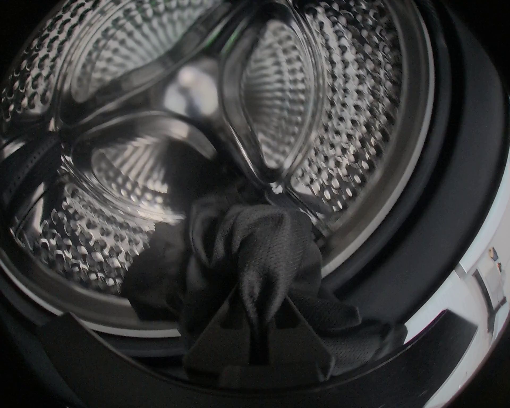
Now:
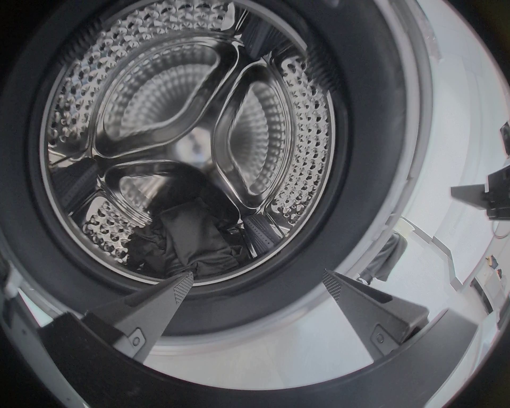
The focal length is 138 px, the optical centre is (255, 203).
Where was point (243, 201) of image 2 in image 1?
[259, 176]
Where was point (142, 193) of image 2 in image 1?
[123, 172]
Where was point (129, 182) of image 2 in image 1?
[104, 157]
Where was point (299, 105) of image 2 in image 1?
[334, 53]
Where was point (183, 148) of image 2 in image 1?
[177, 96]
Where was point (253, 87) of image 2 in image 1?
[273, 28]
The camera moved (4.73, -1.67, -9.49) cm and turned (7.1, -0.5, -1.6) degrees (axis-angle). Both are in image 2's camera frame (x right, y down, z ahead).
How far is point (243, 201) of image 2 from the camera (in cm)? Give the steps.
In image 1: (259, 176)
Lens distortion: small
With the camera's turn undone = (259, 176) rotated by (-7.1, 0.5, 1.6) degrees = (261, 194)
Disparity in x = 261 - 243 = 18 px
Pixels from centre = 261 - 255 = 6 px
Depth = (focal length × move right - pixels from centre × move ahead) / disparity = (138 × 4.73 - 6 × (-9.49)) / 18 = (652.74 - (-56.94)) / 18 = 709.68 / 18 = 39.4 cm
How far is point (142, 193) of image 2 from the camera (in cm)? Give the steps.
In image 1: (123, 172)
Lens distortion: too large to triangulate
Depth by eye ≈ 28.4 cm
